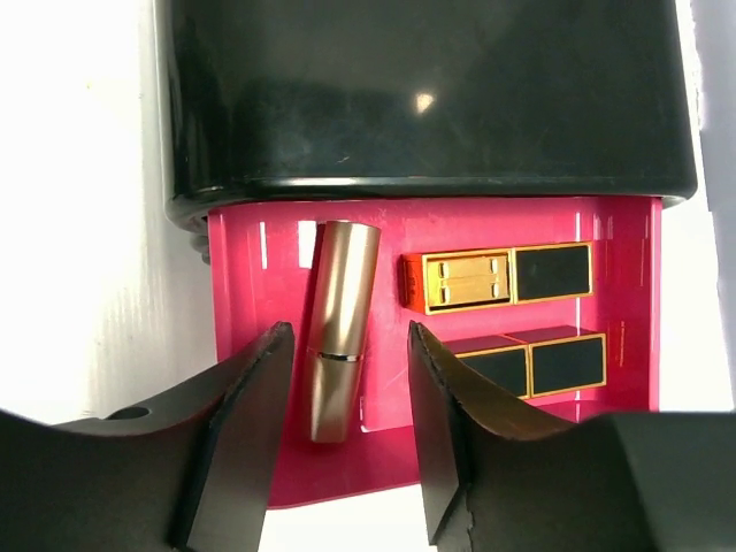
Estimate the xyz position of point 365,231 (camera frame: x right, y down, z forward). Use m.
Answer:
(-0.001, -0.017, 0.154)

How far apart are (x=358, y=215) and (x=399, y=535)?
24.4 cm

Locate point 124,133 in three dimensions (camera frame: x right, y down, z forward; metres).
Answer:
(-0.153, -0.093, 0.280)

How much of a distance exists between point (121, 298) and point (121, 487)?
25.2 centimetres

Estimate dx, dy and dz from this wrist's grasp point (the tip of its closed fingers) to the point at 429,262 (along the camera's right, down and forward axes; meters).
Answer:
(0.028, -0.024, 0.012)

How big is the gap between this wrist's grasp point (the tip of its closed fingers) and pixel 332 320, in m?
0.009

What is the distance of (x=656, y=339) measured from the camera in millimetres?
182

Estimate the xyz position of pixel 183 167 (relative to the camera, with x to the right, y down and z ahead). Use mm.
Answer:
(-51, -32, 124)

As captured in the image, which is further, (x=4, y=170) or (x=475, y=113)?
(x=4, y=170)

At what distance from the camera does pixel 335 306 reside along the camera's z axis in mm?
155

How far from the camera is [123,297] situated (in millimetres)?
273

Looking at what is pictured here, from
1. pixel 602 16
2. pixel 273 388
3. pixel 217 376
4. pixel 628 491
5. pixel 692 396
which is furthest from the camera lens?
pixel 692 396

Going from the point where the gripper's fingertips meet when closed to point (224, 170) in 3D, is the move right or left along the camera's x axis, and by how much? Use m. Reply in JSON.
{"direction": "left", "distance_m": 0.031}

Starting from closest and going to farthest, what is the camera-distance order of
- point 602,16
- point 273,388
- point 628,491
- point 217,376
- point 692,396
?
point 628,491
point 217,376
point 273,388
point 602,16
point 692,396

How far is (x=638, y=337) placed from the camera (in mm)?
185

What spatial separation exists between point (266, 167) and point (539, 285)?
114mm

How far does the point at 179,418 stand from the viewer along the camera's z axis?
7.1 centimetres

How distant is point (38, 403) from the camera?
25.8cm

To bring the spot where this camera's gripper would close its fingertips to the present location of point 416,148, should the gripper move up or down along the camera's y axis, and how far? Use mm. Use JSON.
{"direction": "up", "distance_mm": 54}

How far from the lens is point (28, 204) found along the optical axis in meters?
0.264

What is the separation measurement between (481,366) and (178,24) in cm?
14.8

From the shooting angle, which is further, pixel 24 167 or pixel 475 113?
pixel 24 167

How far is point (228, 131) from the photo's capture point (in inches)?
4.65

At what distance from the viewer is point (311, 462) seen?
0.523ft

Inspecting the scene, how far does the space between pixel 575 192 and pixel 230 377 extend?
11.7cm

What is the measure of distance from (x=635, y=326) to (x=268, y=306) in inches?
5.88

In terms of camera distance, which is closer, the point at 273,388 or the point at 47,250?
the point at 273,388
